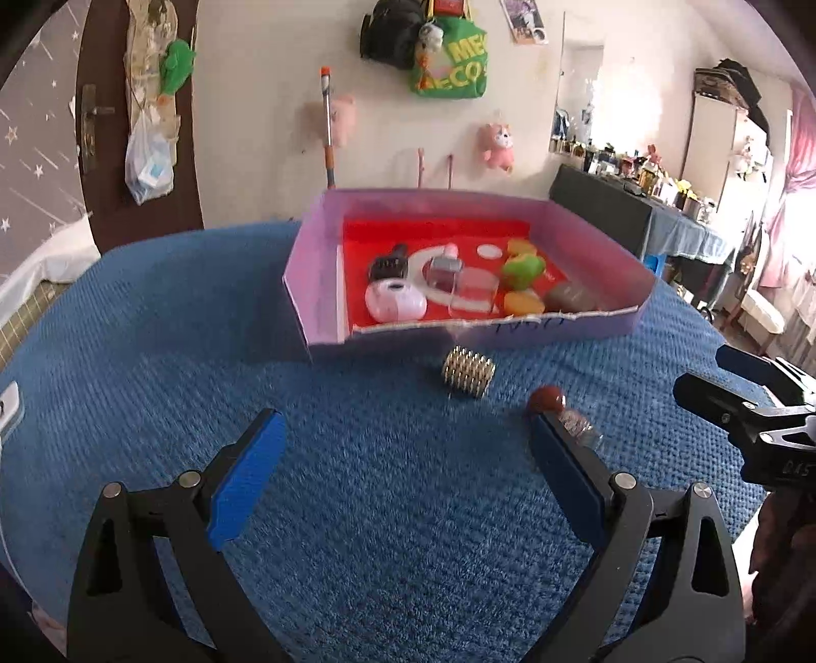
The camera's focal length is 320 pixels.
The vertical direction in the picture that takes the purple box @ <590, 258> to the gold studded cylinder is down.
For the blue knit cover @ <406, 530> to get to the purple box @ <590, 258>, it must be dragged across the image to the right.
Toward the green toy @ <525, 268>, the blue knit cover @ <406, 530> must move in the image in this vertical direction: up.
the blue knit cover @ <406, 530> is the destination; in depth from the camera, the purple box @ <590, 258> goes closer
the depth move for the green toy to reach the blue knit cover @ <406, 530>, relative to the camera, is closer
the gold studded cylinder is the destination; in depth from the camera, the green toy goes closer
